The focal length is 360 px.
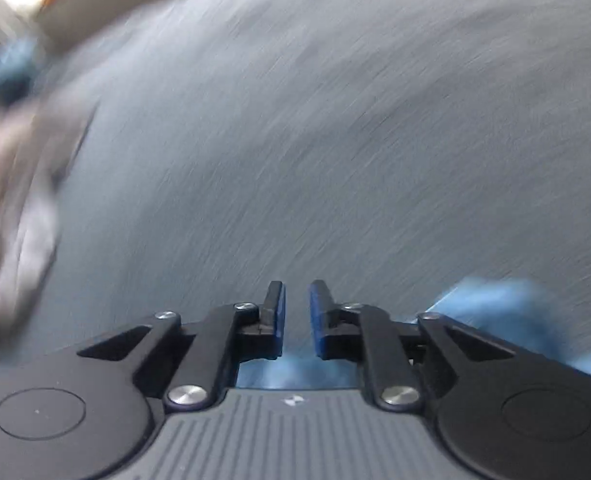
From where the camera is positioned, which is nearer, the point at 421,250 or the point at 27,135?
the point at 421,250

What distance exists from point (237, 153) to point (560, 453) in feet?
0.89

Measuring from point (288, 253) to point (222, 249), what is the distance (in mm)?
48

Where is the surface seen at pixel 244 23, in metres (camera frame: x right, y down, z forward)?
(-0.066, -0.280, 0.411)

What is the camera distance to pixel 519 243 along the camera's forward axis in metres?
0.17

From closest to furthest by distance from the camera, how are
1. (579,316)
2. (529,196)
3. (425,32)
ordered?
(579,316)
(529,196)
(425,32)

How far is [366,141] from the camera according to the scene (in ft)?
0.78

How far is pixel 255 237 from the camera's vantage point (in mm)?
229

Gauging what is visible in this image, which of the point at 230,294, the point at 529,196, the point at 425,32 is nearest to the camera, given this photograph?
the point at 529,196

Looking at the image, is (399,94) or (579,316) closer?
(579,316)

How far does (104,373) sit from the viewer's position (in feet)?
0.21

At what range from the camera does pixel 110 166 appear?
0.34 m

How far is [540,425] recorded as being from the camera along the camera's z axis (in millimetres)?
48

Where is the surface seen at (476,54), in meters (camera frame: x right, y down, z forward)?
(0.148, -0.148, 0.242)

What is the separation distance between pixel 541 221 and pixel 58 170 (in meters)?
0.50

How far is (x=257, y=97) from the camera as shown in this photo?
306mm

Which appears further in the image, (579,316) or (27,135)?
(27,135)

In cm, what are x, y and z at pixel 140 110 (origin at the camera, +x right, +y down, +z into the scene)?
(-18.3, -15.0, 38.3)

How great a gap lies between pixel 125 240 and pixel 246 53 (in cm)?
23.9

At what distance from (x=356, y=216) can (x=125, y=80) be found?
1.449 feet

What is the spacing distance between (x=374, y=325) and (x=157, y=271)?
0.19 metres

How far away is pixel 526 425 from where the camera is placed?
0.161 ft

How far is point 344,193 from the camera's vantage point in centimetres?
22.2
